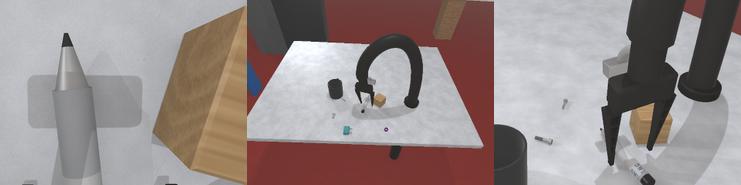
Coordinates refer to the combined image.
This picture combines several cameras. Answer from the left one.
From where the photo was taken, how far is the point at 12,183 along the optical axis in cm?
12.6

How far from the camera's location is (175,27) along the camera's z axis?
5.13 inches

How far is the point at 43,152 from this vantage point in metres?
0.127

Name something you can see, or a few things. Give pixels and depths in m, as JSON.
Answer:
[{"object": "cube", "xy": [223, 100], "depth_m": 0.078}, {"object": "marker", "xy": [77, 135], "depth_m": 0.110}]

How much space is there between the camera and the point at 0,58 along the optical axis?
0.397ft

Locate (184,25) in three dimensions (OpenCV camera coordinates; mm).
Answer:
(32, -35, 131)

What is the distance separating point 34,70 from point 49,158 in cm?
4.6

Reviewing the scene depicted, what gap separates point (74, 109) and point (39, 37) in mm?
43

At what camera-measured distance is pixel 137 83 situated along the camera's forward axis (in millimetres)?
130

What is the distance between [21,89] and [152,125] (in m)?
0.070

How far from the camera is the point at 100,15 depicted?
125mm

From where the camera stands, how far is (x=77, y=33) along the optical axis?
0.125 metres

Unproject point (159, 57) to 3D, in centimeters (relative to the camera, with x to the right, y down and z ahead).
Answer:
(1.9, -1.8, 13.0)

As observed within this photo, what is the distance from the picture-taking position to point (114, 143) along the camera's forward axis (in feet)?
0.430

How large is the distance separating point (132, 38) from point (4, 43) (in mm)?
64
